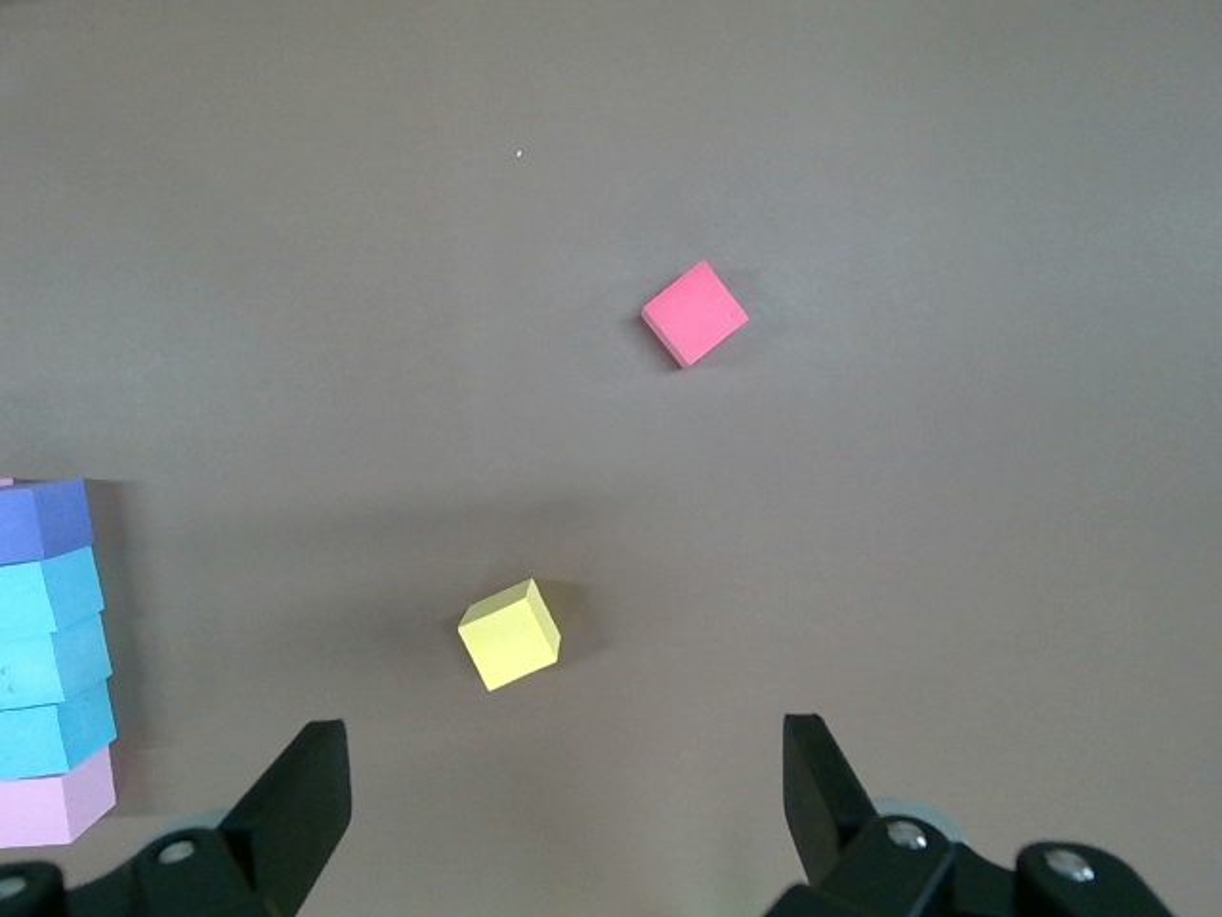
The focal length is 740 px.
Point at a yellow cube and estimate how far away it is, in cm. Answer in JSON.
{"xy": [510, 635], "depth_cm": 59.8}
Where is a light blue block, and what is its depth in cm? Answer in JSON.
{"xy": [52, 667], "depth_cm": 59.9}
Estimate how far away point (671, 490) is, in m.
0.64
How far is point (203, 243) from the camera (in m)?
0.62
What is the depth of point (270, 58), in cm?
60.5
